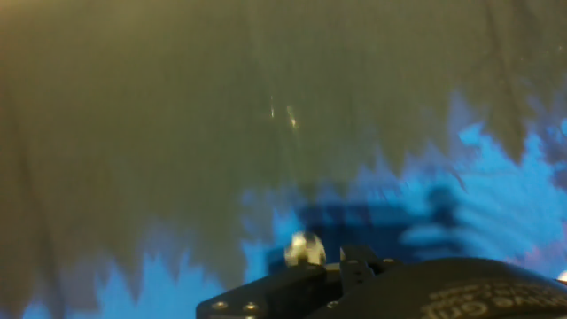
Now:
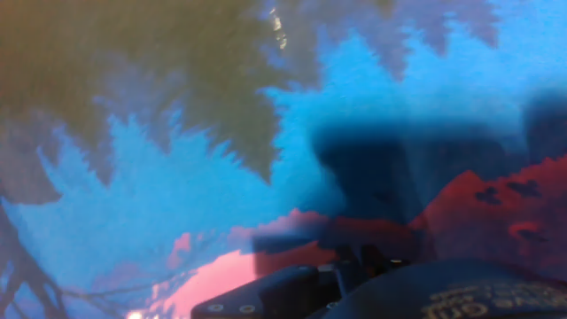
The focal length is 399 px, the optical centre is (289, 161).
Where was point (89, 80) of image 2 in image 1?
[133, 235]
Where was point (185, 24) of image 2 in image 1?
[195, 205]
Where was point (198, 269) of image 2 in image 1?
out of view
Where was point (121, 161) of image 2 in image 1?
[147, 285]
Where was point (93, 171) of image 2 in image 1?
[128, 291]
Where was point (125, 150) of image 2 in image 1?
[150, 277]
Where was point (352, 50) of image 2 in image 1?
[289, 224]
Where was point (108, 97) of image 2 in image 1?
[144, 245]
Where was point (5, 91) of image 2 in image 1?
[79, 239]
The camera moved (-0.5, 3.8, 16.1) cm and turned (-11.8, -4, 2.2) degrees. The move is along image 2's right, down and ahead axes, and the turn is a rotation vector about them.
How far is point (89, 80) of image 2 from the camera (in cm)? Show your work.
In image 1: (133, 235)
Lens distortion: small
Without the rotation = (133, 235) rotated by (11.8, 4, -2.2) degrees = (168, 156)
Shift in x = 168 - 89 = 79 px
Pixels from centre = 168 - 289 = -121 px
Depth = (focal length * move right - pixels from centre * move ahead) / shift = (399 * (-0.5) - (-121) * 16.1) / 79 = (-199.5 - (-1948.1)) / 79 = 1748.6 / 79 = 22.1 cm
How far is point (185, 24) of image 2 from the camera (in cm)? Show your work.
In image 1: (195, 205)
Lens distortion: small
Without the rotation = (195, 205) rotated by (11.8, 4, -2.2) degrees = (224, 125)
Shift in y = 125 - 24 = 101 px
Pixels from centre = 125 - 161 = -36 px
Depth = (focal length * move down - pixels from centre * move ahead) / shift = (399 * 3.8 - (-36) * 16.1) / 101 = (1516.2 - (-579.6)) / 101 = 2095.8 / 101 = 20.8 cm
